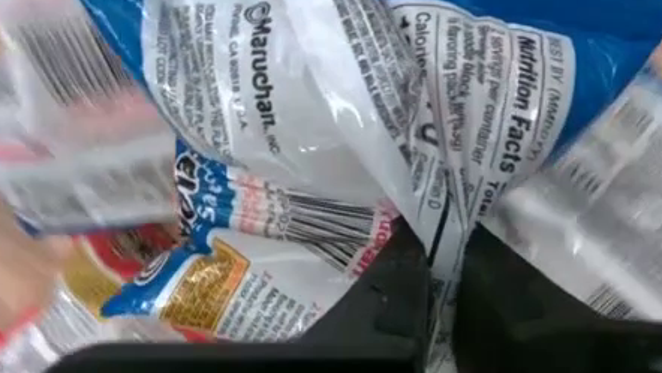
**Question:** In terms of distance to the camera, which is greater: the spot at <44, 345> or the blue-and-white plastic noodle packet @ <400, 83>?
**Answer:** spot at <44, 345>

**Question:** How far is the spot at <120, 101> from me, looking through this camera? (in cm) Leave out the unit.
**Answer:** 16.9

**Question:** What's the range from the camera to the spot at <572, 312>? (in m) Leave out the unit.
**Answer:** 0.062

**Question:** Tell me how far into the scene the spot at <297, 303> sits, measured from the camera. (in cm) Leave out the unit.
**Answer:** 11.7

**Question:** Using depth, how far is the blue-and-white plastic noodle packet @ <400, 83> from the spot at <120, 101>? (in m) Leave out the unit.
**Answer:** 0.113

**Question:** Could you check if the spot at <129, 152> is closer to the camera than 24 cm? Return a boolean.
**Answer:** True

